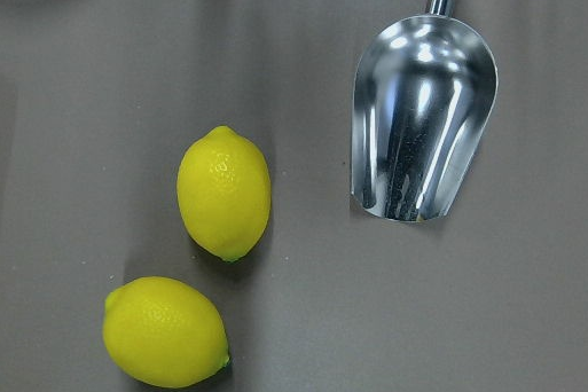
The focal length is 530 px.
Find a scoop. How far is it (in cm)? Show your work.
Pixel: (422, 128)
Edges: (380, 32), (496, 76)
Size in pixels = √((496 - 380)² + (76 - 32)²) = 124 px
Physical size ≈ 8.4 cm
Distance from the camera = focal length · physical size / size in pixels = 530 · 8.4 / 124 = 35.9 cm
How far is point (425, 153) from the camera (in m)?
0.373
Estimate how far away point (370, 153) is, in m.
0.382
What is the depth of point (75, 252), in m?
0.408
